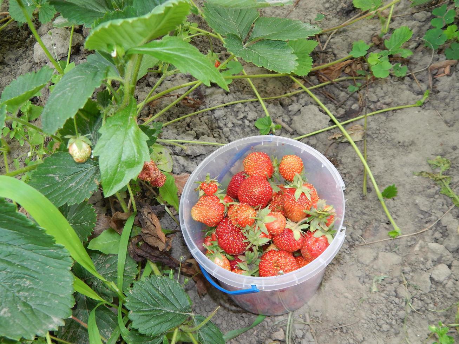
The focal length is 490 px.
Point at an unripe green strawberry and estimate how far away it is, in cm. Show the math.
Pixel: (79, 148)
Edges: (75, 136), (84, 161)
Apparent size = sqrt((84 - 75)^2 + (161 - 136)^2) = 27 px
Physical size ≈ 2.0 cm
Depth = focal length * physical size / apparent size = 490 * 2.0 / 27 = 36.3 cm
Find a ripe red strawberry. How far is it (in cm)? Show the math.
Pixel: (299, 199)
Edges: (291, 220), (304, 183)
Apparent size = sqrt((304 - 291)^2 + (220 - 183)^2) = 39 px
Physical size ≈ 3.6 cm
Depth = focal length * physical size / apparent size = 490 * 3.6 / 39 = 45.2 cm
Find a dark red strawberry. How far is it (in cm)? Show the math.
Pixel: (230, 237)
Edges: (221, 221), (240, 253)
Apparent size = sqrt((240 - 221)^2 + (253 - 221)^2) = 37 px
Physical size ≈ 3.4 cm
Depth = focal length * physical size / apparent size = 490 * 3.4 / 37 = 45.0 cm
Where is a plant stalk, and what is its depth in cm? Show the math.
Pixel: (360, 156)
Edges: (294, 77), (400, 233)
Apparent size = sqrt((400 - 294)^2 + (233 - 77)^2) = 189 px
Physical size ≈ 18.9 cm
Depth = focal length * physical size / apparent size = 490 * 18.9 / 189 = 49.0 cm
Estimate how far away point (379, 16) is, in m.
0.549
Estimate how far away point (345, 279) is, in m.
0.481
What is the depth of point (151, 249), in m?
0.466
